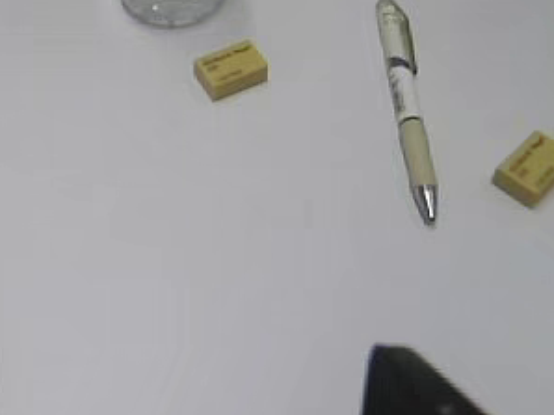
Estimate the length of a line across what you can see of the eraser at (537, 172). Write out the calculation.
Actual size: about 2.1 cm
Opposite edges: (516, 151), (550, 185)
Size in pixels = sqrt((550 - 516)^2 + (185 - 151)^2) = 48 px
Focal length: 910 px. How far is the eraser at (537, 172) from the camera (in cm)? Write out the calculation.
Depth = focal length * actual size / size in pixels = 910 * 2.1 / 48 = 39.8 cm
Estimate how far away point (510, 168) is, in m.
0.411
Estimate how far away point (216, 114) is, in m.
0.448
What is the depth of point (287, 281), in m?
0.389
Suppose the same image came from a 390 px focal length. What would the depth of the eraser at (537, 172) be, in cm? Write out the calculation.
Depth = focal length * actual size / size in pixels = 390 * 2.1 / 48 = 17.1 cm
